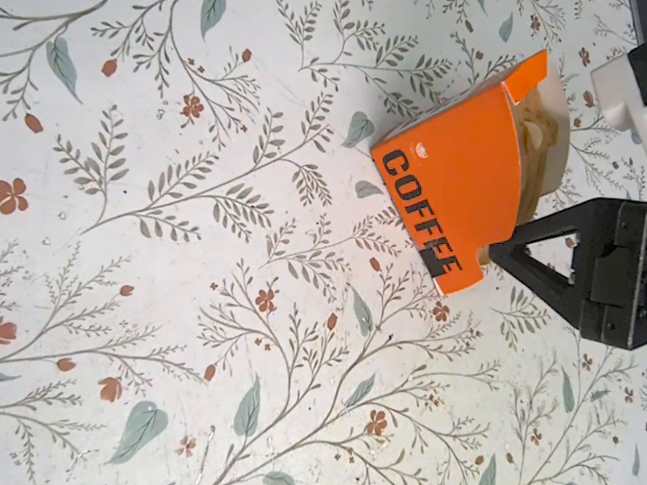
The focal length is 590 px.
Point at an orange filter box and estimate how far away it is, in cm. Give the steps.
Position in the image: (455, 160)
Opposite edges: (405, 224), (567, 133)
Size in the image = sqrt((567 - 405)^2 + (224 - 133)^2) = 186 px
Real size: about 11.6 cm
Distance from the camera = focal length * real size / size in the image = 590 * 11.6 / 186 = 36.8 cm
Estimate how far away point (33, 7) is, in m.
0.302
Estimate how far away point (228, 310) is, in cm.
33.6
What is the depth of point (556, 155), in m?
0.361
